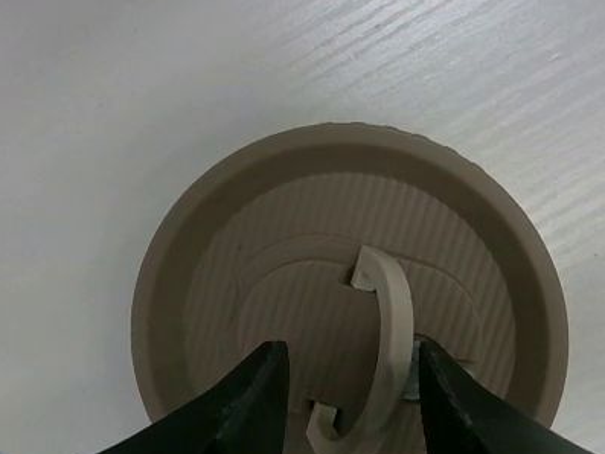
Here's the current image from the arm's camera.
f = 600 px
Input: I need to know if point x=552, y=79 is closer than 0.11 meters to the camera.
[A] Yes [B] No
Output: [B] No
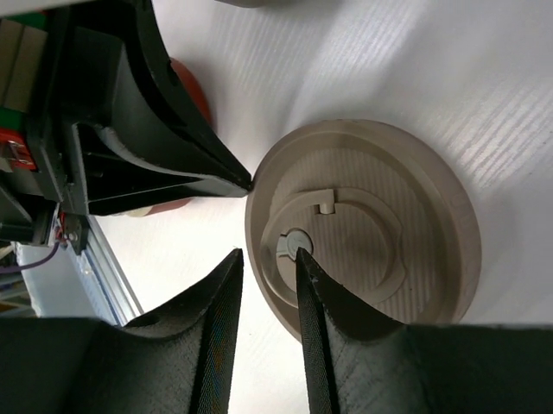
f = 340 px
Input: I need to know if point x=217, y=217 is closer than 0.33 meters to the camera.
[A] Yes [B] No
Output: [A] Yes
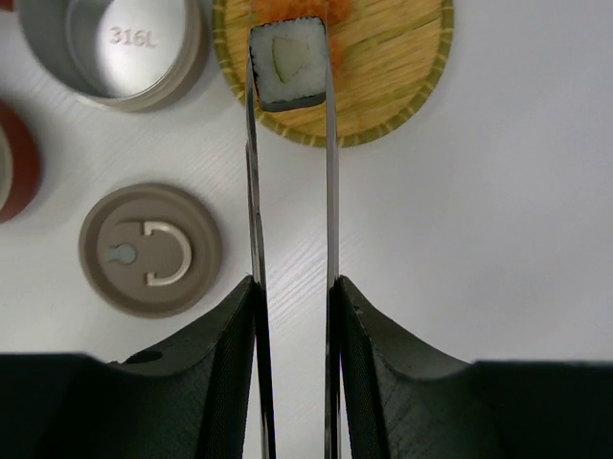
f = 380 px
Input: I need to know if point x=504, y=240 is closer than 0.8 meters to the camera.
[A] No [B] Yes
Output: [B] Yes
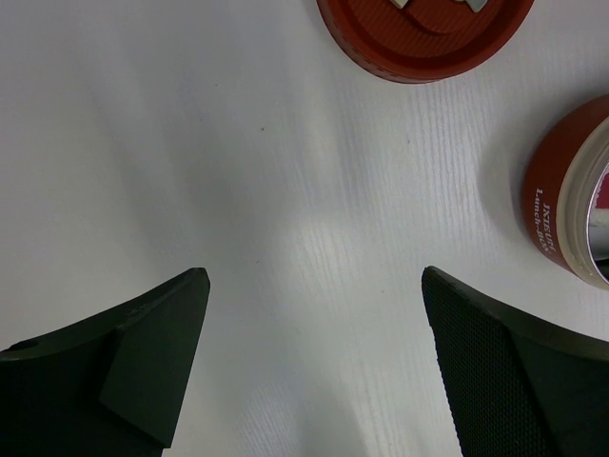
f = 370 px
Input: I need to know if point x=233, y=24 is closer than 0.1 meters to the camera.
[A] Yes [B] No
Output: [B] No
